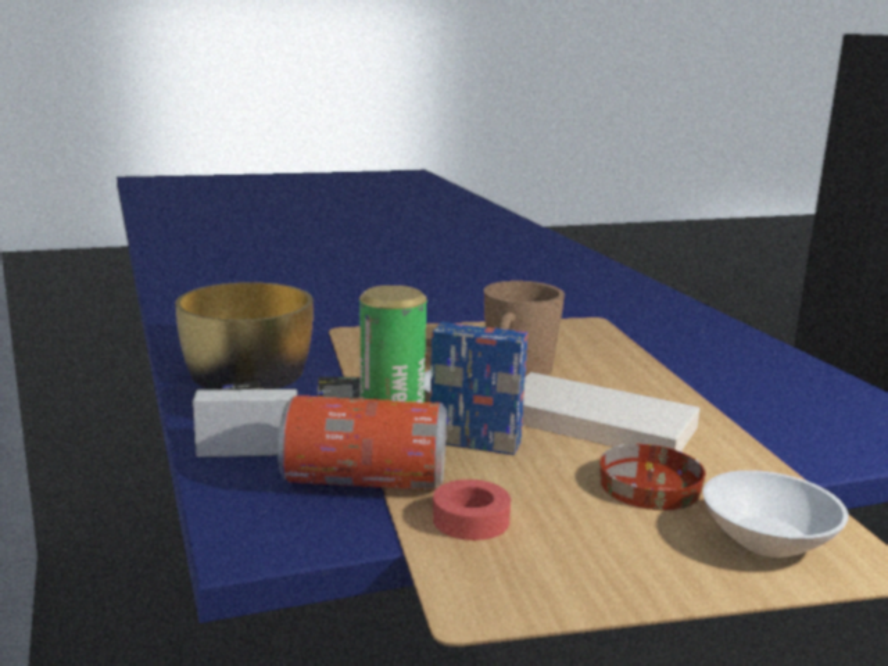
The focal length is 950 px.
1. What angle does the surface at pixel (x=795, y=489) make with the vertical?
~28°
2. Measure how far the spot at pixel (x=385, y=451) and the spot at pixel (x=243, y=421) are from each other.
~141 mm
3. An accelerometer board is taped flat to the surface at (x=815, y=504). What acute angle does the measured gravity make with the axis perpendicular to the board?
~55°
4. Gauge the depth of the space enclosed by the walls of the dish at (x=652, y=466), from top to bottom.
~15 mm
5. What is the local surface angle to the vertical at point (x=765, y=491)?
~38°
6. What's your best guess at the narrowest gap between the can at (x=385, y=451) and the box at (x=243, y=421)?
~11 mm
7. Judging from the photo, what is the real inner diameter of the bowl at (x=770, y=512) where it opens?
~91 mm
